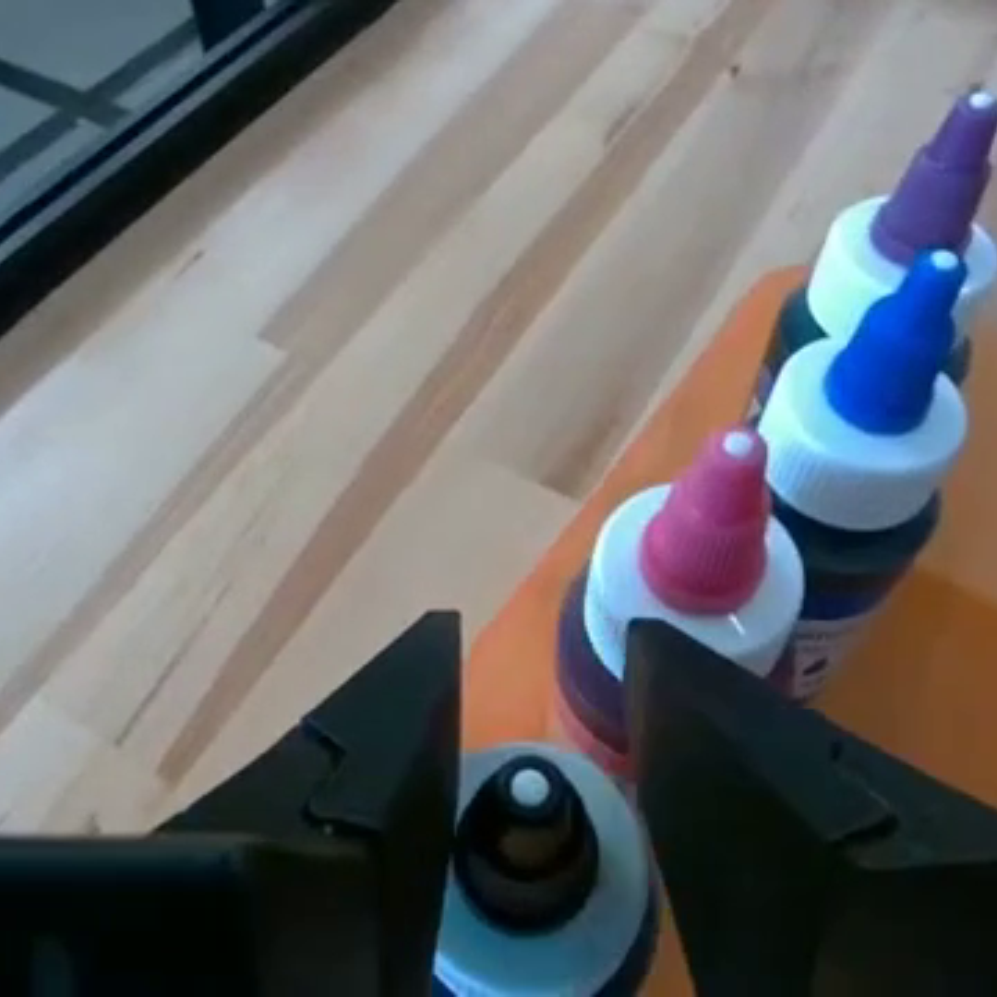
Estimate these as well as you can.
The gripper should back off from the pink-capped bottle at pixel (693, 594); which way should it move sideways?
Left.
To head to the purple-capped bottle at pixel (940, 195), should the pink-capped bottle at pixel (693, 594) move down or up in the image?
Up.
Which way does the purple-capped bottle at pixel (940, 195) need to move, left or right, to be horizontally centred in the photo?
Left.
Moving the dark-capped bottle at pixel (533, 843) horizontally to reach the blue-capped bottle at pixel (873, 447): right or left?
Right.
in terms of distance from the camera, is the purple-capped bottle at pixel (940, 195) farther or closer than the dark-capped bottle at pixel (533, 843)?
Farther.
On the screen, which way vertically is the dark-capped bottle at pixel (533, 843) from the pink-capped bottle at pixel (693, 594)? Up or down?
Down.
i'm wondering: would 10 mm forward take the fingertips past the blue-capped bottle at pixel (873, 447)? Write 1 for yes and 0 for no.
0
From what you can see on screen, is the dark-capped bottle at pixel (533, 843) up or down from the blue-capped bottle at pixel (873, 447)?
Down.
